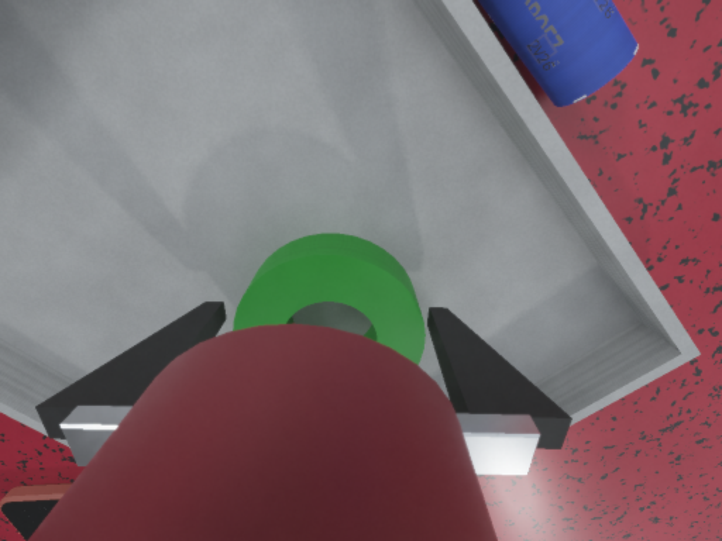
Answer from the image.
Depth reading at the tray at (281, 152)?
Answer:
109 mm.
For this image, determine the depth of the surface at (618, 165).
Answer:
115 mm.
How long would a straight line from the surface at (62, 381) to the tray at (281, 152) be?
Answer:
133 mm.
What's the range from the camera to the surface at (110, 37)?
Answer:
96 mm.
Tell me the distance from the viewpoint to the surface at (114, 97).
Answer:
102 mm.
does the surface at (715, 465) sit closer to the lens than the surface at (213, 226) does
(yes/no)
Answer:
No.
